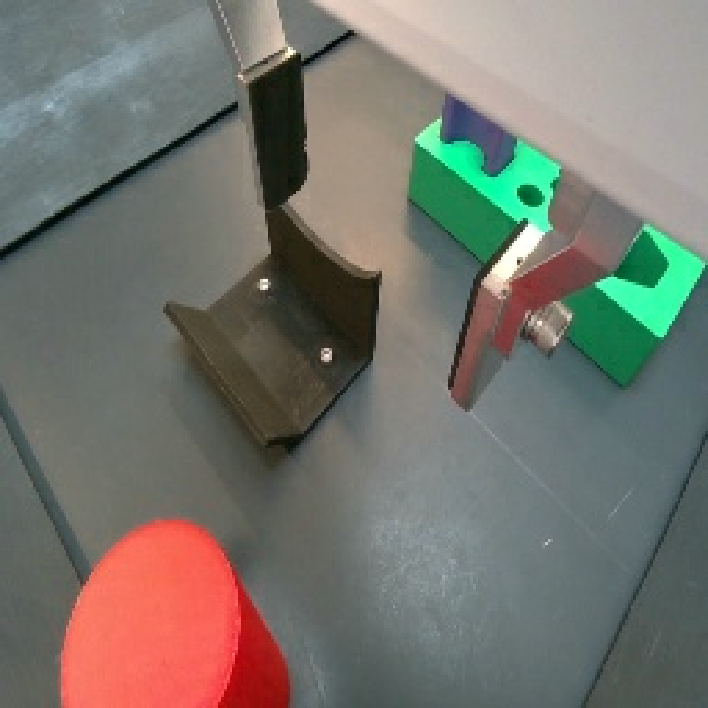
**Question:** Tell me how far it is between point 186,100 and point 112,410. Use centimeters.
**Answer:** 27.3 cm

**Question:** Find the depth of point 347,319. Use centimeters.
**Answer:** 33.2 cm

**Question:** Pick the farther one: point 197,681 or point 186,100.
**Answer:** point 186,100

**Question:** In terms of depth, which comes first from the camera: point 120,612 or point 308,463?
**Answer:** point 120,612

**Question:** Please estimate how far point 120,612 lies from point 291,349. Use centimeters.
**Answer:** 22.4 cm

